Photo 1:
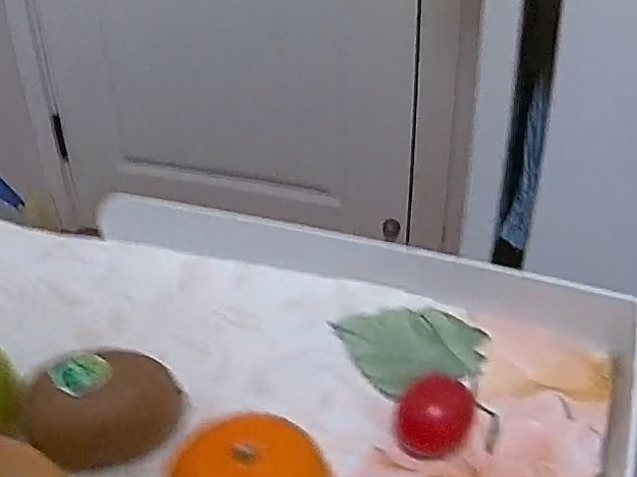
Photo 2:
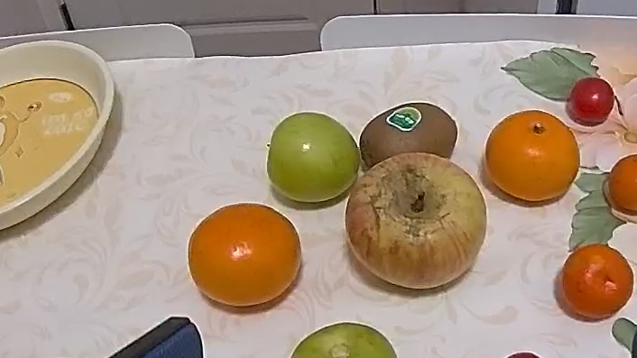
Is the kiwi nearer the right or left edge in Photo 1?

left

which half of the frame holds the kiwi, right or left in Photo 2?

right

